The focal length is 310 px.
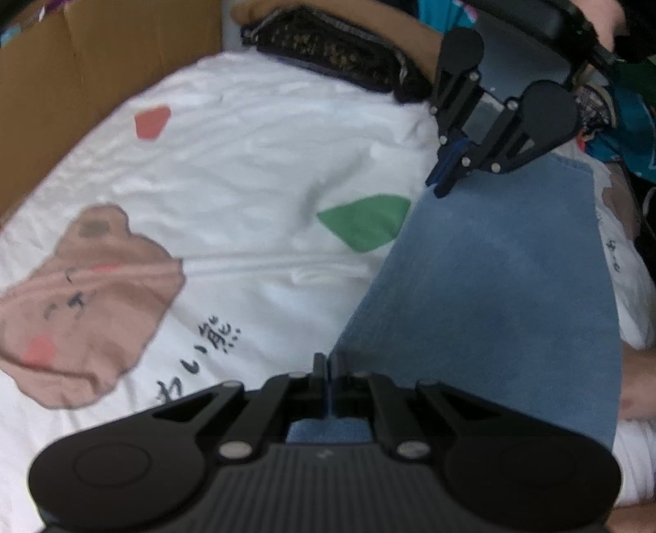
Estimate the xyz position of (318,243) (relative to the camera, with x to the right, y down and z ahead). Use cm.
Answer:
(-0.5, -3.0, 20.8)

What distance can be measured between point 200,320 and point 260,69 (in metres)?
0.348

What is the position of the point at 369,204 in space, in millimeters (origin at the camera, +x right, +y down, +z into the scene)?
(34, -65, 228)

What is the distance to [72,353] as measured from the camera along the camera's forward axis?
0.502 ft

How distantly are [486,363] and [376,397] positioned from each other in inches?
5.01

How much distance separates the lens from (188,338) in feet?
0.558

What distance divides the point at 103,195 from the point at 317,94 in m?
0.259

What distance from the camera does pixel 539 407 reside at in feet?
0.512

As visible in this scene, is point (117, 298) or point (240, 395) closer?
point (240, 395)

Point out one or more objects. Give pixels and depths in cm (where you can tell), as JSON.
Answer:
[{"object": "cardboard wall", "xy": [103, 74]}, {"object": "white bedsheet", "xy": [254, 172], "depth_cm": 23.7}]

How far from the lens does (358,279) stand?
19.7cm

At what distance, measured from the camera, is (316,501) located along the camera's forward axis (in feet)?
0.134

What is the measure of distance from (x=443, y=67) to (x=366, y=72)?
7.09 inches

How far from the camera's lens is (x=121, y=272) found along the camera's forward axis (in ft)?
0.605

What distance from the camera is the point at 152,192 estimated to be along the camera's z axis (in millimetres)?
224

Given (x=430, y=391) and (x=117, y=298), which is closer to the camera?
(x=430, y=391)

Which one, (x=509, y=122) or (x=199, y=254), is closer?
(x=509, y=122)

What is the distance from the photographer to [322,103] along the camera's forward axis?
28.4 centimetres
